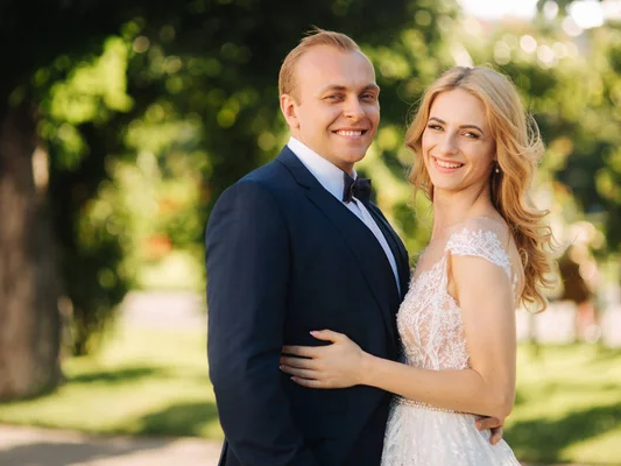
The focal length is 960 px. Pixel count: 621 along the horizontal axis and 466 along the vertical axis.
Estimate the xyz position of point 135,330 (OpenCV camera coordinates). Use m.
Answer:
(-3.44, 1.91, 18.81)

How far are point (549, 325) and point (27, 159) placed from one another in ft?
47.3

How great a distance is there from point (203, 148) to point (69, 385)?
14.7 ft

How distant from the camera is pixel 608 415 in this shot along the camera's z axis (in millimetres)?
8398

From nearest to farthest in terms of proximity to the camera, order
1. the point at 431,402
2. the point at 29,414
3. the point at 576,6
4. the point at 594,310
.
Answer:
the point at 431,402 → the point at 576,6 → the point at 29,414 → the point at 594,310

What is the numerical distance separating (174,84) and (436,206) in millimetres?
7641

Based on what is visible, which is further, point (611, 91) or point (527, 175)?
point (611, 91)

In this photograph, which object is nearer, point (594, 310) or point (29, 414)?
point (29, 414)

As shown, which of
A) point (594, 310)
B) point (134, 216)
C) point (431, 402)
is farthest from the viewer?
point (594, 310)

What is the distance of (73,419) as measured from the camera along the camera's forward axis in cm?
872

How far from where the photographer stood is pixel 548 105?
34.5ft

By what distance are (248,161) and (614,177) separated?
17.1ft

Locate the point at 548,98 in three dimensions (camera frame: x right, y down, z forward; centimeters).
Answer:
(258, -146, 1035)

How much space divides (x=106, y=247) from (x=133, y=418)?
4.78 m

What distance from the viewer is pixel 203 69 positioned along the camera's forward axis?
911 cm

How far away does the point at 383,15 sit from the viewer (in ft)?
26.2

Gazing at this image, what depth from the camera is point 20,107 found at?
954cm

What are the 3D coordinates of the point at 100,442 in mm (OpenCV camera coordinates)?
(-1755, 1750, 8001)

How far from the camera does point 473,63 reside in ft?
31.5

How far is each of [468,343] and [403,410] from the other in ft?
1.19

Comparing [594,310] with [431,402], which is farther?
[594,310]

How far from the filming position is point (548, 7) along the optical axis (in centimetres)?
594

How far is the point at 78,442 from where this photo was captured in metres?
8.00
